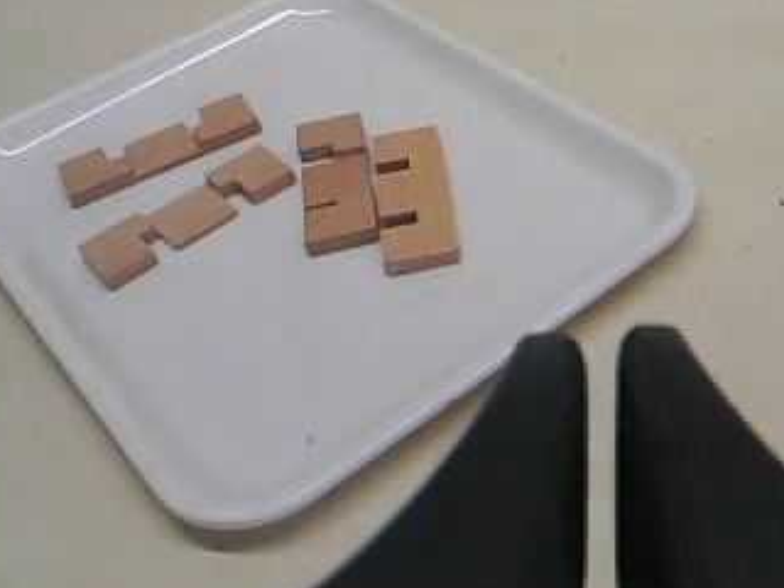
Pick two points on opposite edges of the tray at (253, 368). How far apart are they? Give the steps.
Actual size ~ 19.7 cm
Edges: (68, 372), (499, 65)
Size in pixels = sqrt((499 - 68)**2 + (372 - 65)**2) = 529 px
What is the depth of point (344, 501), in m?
0.338
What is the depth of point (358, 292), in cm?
40.4
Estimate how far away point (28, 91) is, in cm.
54.1
